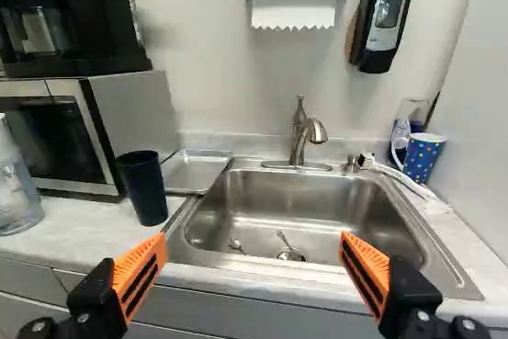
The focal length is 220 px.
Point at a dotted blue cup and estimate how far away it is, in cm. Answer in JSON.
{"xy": [424, 146], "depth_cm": 63.8}
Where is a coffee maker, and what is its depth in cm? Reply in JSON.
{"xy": [60, 16], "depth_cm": 53.2}
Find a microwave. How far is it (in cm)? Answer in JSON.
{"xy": [72, 126], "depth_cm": 51.9}
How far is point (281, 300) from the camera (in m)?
0.403
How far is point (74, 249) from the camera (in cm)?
47.8
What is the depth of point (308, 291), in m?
0.389
